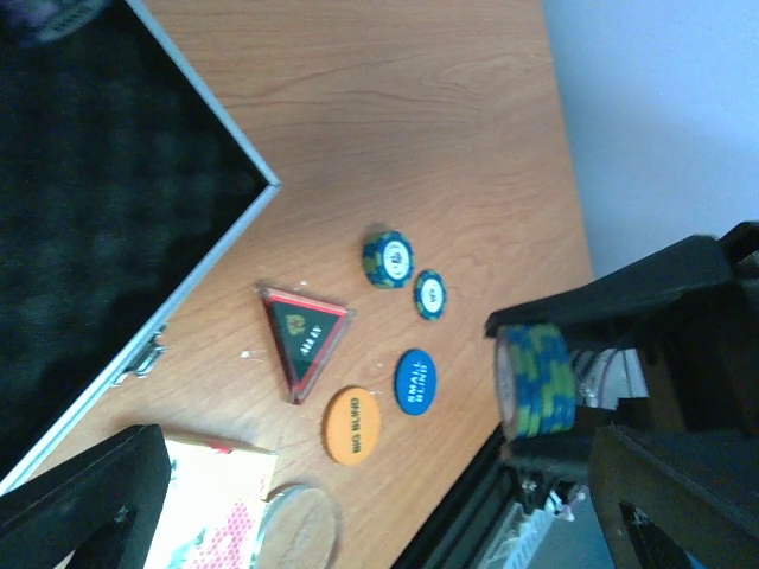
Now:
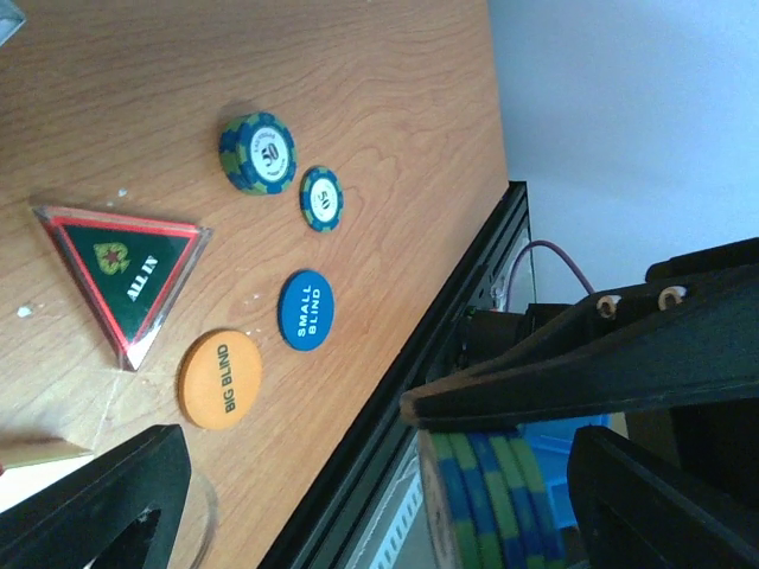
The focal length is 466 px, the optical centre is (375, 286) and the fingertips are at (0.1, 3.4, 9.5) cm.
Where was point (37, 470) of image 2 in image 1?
[249, 454]
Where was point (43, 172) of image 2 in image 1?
[264, 268]
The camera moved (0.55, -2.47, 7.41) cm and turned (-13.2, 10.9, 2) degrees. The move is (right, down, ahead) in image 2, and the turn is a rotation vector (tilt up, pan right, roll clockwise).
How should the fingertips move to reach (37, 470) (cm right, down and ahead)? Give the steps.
In image 1: (249, 454)
Lens distortion: small
With the camera's turn undone = (249, 454) rotated by (13.2, -10.9, -2) degrees = (162, 353)
Shift in x = 162 − 37 = 125 px
Pixels from centre = 162 − 375 = -213 px
Depth = (focal length × move right − pixels from centre × move ahead) / shift = (466 × 0.55 − (-213) × 7.41) / 125 = (256.3 − (-1578.33)) / 125 = 1834.63 / 125 = 14.7 cm
Right of the camera ≈ -10.8 cm
Down from the camera ≈ 5.9 cm
From the fingertips = (right, down, depth) − fingertips = (-10.8, 5.9, 14.7) − (0.1, 3.4, 9.5) = (-10.9, 2.5, 5.2) cm
Would the fingertips close on that exact spot? no
